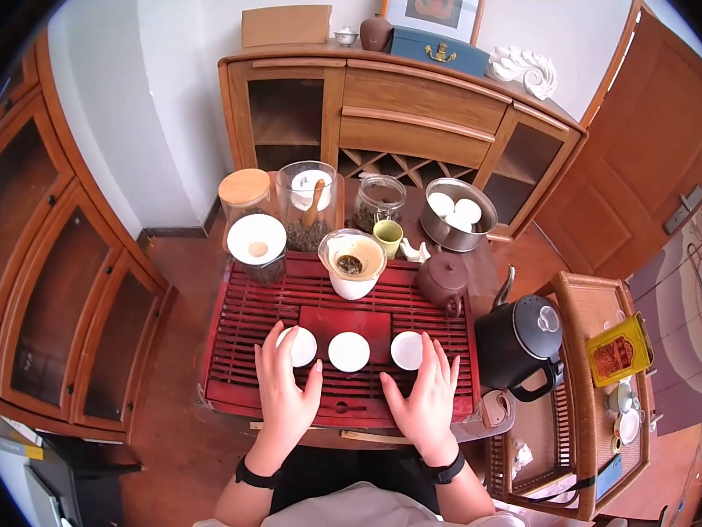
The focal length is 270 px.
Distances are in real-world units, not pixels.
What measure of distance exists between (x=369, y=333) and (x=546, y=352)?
27.1cm

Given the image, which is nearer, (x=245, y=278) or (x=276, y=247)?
(x=276, y=247)

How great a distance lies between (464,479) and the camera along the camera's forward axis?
0.831ft

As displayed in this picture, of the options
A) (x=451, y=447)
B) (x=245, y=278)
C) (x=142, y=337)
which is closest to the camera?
(x=451, y=447)

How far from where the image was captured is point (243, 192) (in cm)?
44.7

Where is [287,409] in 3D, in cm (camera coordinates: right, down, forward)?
(-7.7, 17.0, 27.8)

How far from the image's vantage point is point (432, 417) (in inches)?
11.34

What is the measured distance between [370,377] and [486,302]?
0.986ft

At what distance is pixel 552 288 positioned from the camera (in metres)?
0.611

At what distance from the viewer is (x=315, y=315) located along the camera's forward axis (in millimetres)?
406

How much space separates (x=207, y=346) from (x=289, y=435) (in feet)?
0.627

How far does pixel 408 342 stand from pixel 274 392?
188 mm

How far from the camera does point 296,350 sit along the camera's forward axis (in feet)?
1.066

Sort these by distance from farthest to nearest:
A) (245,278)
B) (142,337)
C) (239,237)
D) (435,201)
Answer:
(142,337)
(435,201)
(245,278)
(239,237)

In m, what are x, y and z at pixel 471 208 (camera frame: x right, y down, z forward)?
(0.281, -0.134, 0.579)

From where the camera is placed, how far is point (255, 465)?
0.261m

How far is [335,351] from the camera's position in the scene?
1.088 ft

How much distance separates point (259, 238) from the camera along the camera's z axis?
0.389 meters

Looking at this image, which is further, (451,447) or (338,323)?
(338,323)

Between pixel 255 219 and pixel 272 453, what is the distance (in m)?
0.327

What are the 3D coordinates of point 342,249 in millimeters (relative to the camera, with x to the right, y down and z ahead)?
(-11, -20, 377)

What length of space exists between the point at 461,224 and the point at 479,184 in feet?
2.120
